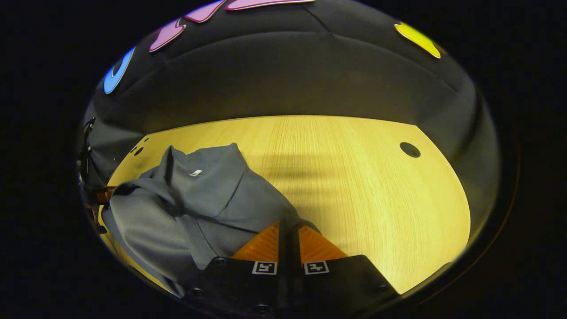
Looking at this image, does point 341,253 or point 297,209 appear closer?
point 341,253

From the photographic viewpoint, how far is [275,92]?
26.6cm

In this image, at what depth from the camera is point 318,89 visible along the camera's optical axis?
0.817 ft

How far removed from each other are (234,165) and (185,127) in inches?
12.85

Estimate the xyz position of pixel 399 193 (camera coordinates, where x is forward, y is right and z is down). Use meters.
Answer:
(0.147, 0.162, 0.049)

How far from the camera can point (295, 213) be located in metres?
0.153

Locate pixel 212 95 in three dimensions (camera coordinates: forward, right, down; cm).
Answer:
(26.4, -16.5, -17.9)

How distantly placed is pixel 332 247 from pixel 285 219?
6.5 cm

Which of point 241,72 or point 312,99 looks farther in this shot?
point 312,99

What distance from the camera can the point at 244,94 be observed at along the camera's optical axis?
26.9 centimetres

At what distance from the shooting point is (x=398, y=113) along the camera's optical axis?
26.0cm

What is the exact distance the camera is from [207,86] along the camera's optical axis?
23.8cm

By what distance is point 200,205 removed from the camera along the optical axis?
0.548 ft

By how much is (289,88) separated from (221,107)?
175 millimetres

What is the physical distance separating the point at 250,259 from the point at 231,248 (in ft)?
0.229

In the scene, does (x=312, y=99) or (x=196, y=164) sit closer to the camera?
(x=196, y=164)

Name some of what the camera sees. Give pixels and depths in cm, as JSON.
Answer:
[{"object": "garment", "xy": [199, 199], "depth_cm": 17.3}, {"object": "table", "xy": [354, 177], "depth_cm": 18.2}]

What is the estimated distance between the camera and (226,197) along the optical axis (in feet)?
0.571
